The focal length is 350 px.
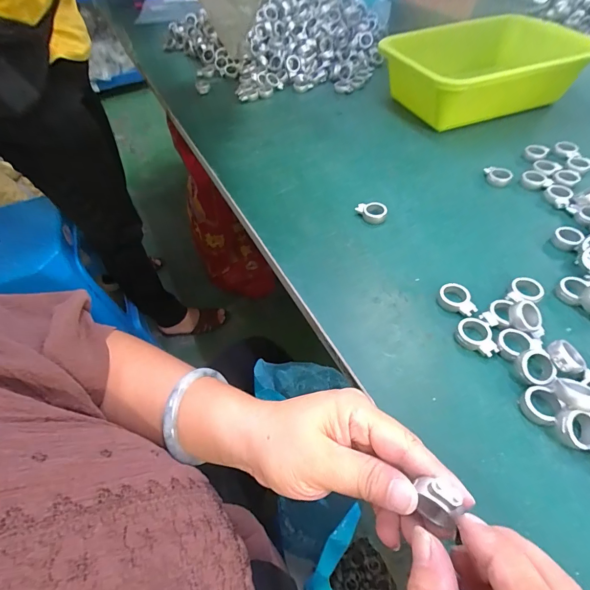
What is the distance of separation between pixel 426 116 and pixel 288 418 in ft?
1.517

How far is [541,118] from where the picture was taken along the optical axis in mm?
522

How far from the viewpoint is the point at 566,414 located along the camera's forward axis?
0.233 metres

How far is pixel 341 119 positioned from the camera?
1.771 ft

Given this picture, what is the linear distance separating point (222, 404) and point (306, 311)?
0.392ft

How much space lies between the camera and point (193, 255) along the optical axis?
4.193ft

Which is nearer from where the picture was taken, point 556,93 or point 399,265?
point 399,265

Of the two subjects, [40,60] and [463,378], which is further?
[40,60]

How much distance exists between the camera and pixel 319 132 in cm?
52.6

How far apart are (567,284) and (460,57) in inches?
18.52

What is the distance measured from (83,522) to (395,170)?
0.454 m

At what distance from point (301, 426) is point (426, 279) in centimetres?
20.3

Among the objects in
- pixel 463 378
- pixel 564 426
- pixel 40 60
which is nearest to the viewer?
pixel 564 426

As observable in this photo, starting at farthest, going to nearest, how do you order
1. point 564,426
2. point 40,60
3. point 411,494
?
point 40,60 > point 564,426 > point 411,494

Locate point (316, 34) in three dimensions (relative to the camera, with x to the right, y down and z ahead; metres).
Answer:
(0.039, -0.477, 0.651)

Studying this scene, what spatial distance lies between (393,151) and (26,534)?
1.668 ft

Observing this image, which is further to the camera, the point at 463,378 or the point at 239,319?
the point at 239,319

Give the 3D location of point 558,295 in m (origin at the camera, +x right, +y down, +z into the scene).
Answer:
(0.234, 0.000, 0.315)

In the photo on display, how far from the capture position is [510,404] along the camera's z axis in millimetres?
257

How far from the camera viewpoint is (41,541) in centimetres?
14.3

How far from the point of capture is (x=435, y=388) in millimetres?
269

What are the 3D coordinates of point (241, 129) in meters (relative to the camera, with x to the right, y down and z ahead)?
(-0.080, -0.250, 0.535)

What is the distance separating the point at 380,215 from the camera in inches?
15.25
